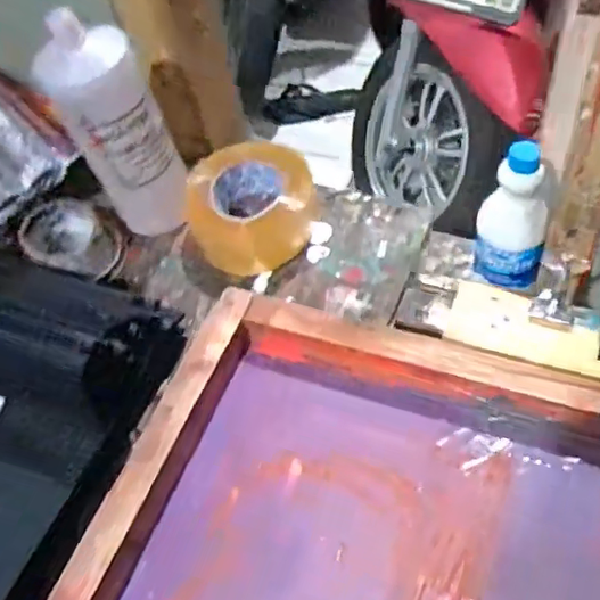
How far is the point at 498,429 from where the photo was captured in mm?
526

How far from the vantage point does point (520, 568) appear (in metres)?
0.465

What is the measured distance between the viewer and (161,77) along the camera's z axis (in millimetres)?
690

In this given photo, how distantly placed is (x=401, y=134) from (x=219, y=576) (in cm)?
103.2

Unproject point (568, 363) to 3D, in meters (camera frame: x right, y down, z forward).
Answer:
(0.219, 0.051, 0.523)

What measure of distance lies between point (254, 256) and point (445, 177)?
792 millimetres

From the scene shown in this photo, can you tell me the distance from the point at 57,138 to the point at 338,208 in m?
0.288

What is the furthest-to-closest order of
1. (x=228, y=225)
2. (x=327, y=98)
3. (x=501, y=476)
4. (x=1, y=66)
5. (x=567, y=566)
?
(x=327, y=98)
(x=1, y=66)
(x=228, y=225)
(x=501, y=476)
(x=567, y=566)

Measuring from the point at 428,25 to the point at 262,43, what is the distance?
62.6 centimetres

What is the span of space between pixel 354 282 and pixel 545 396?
0.690 ft

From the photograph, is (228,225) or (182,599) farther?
(228,225)

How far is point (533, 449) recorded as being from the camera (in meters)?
0.511

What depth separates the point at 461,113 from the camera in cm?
118.9

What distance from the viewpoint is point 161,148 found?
2.075 ft

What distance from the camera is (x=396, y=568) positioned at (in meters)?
0.479

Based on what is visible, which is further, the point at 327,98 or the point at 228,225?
the point at 327,98

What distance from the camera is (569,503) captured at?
0.484 m

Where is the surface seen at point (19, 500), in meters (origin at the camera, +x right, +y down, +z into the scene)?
(-0.198, 0.142, 0.483)

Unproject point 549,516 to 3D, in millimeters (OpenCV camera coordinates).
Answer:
(187, 161, 482)

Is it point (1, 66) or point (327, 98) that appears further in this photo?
point (327, 98)

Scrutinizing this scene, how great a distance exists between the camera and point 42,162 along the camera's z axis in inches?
27.01

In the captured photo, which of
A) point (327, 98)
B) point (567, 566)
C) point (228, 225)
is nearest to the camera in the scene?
point (567, 566)

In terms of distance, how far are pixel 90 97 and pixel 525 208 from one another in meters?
0.429
